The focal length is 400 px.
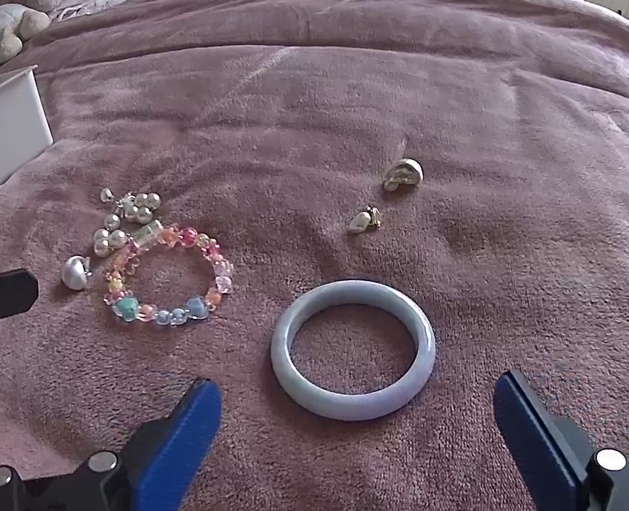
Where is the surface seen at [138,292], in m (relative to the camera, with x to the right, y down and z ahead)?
(-0.098, 0.019, 0.206)

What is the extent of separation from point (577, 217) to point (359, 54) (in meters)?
0.310

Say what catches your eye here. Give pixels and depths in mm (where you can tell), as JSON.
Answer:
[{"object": "earrings", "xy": [403, 174], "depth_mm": 254}, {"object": "pearls", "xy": [113, 221], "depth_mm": 250}, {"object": "bead bracelet", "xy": [167, 274]}, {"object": "plush toy", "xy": [3, 24]}, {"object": "bangle", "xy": [353, 349]}]

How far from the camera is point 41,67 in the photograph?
0.603 m

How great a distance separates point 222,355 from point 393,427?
8.2 cm

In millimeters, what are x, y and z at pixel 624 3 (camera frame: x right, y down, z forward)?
(1352, -1178, 1131)

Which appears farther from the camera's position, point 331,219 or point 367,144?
point 367,144

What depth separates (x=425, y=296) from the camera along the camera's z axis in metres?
0.191

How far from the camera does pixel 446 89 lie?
346 mm

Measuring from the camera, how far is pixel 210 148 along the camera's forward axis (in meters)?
0.299

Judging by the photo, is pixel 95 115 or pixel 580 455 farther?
pixel 95 115

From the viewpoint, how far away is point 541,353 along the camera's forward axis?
0.155 meters

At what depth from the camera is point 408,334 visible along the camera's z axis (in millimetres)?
180

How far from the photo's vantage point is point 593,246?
0.624ft

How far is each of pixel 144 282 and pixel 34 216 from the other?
0.148 m

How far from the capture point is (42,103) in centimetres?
47.8
